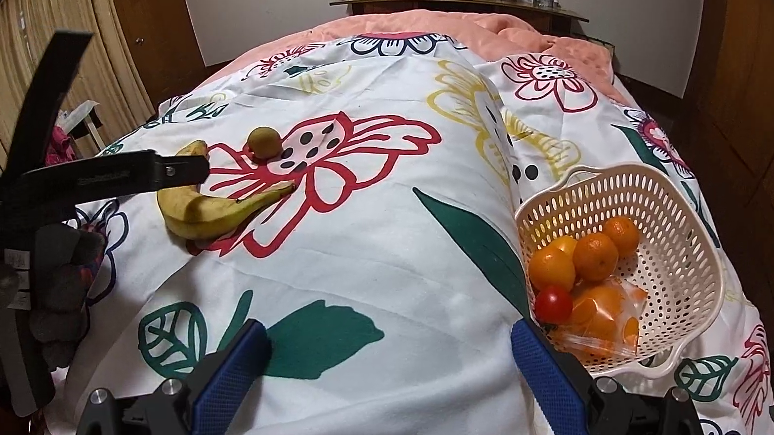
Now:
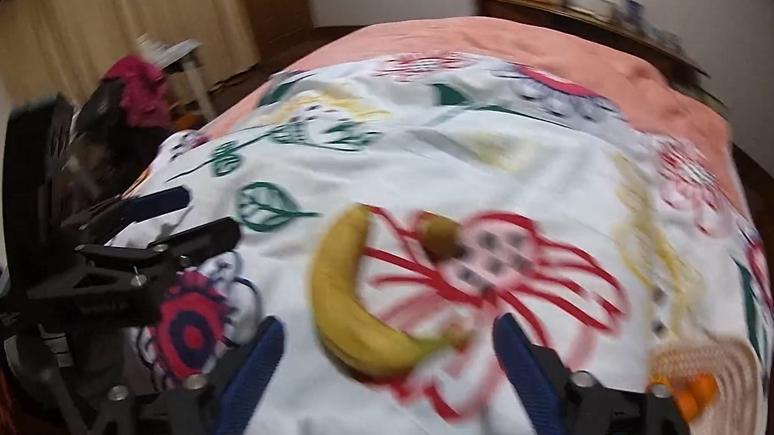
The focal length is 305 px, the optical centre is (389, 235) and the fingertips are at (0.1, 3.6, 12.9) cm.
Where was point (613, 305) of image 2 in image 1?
[418, 137]
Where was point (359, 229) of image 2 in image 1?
[198, 154]
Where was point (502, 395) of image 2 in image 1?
[306, 222]
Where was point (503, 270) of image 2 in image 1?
[318, 151]
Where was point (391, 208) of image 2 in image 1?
[229, 142]
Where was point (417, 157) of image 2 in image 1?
[255, 108]
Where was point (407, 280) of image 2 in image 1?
[238, 181]
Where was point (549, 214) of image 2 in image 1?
[357, 104]
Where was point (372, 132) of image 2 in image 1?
[224, 104]
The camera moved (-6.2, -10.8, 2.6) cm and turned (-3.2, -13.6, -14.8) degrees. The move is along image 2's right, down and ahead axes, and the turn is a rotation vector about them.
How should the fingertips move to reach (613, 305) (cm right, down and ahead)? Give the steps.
Same point in image 1: (418, 137)
Lens distortion: too large to triangulate
Estimated depth ≈ 15.5 cm
Right of the camera ≈ 14.6 cm
Down from the camera ≈ 4.6 cm
From the fingertips = (right, down, depth) − fingertips = (14.6, 4.6, 15.5) − (0.1, 3.6, 12.9) = (14.5, 1.0, 2.6) cm
Between the fingers? no
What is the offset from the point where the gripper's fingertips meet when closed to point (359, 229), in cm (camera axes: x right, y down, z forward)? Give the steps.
Same point in image 1: (198, 154)
Lens distortion: too large to triangulate
Estimated depth ≈ 20.5 cm
Right of the camera = (x − centre x) × depth ÷ focal length = (359 − 389) × 20.5 ÷ 305 = -2.0 cm
Down from the camera = (y − centre y) × depth ÷ focal length = (229 − 235) × 20.5 ÷ 305 = -0.4 cm
From the fingertips = (right, down, depth) − fingertips = (-2.0, -0.4, 20.5) − (0.1, 3.6, 12.9) = (-2.1, -4.0, 7.6) cm
Between the fingers? no
